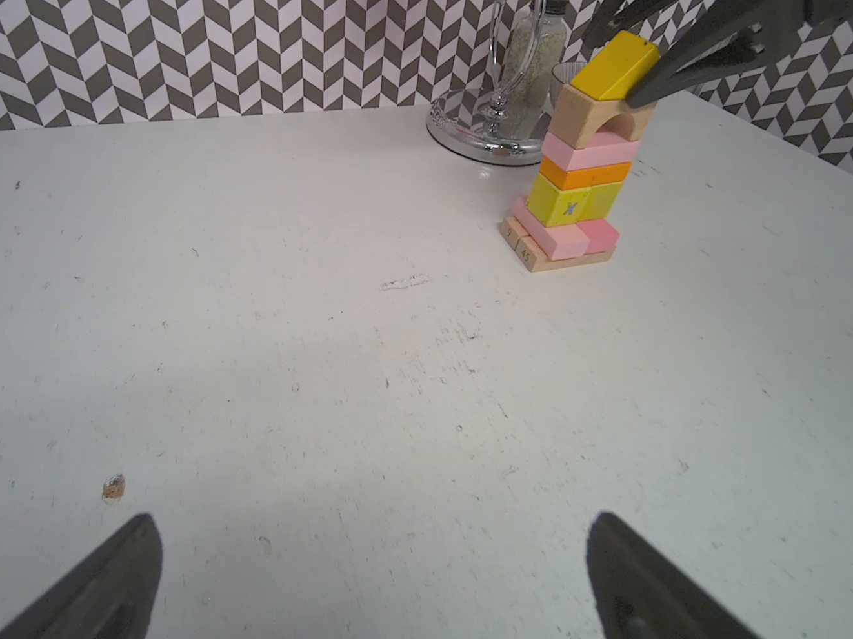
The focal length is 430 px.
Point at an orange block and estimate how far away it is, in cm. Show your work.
Pixel: (582, 178)
Endpoints: (540, 173), (625, 178)
Size in the image = sqrt((625 - 540)**2 + (178 - 173)**2) = 85 px
Real size ~ 6.4 cm
Depth = focal length * real size / size in the image = 430 * 6.4 / 85 = 32.4 cm
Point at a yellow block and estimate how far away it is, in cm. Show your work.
Pixel: (625, 60)
Endpoints: (599, 52), (633, 84)
Size in the image = sqrt((633 - 599)**2 + (84 - 52)**2) = 47 px
Real size ~ 3.0 cm
Depth = focal length * real size / size in the image = 430 * 3.0 / 47 = 27.4 cm
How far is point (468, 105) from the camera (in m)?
0.519
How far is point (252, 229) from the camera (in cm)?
34.7
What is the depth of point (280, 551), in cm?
19.1
